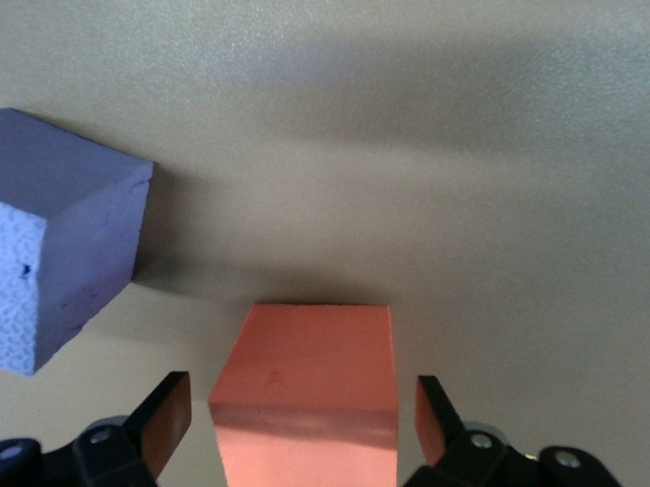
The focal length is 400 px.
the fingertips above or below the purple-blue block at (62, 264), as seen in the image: below
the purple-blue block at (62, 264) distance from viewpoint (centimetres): 11.4
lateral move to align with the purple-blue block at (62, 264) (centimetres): left by 6.7
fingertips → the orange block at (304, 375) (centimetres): 3.3
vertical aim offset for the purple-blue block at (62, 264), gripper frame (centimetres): up by 6.2
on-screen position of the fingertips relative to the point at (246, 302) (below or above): below
